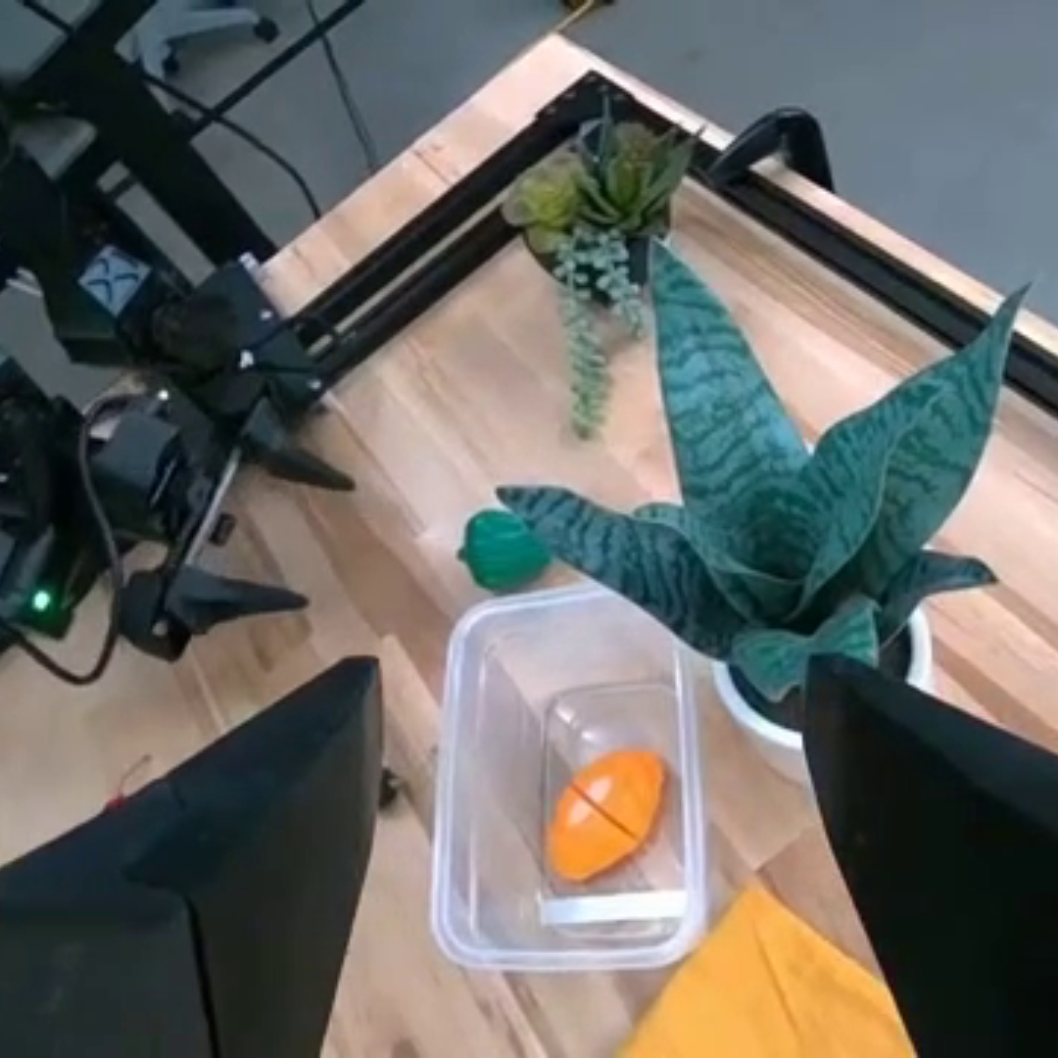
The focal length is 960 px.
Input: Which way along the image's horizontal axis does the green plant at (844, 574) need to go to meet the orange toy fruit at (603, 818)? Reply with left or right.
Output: left
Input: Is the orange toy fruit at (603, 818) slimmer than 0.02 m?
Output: nope
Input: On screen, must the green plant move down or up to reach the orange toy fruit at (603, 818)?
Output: down
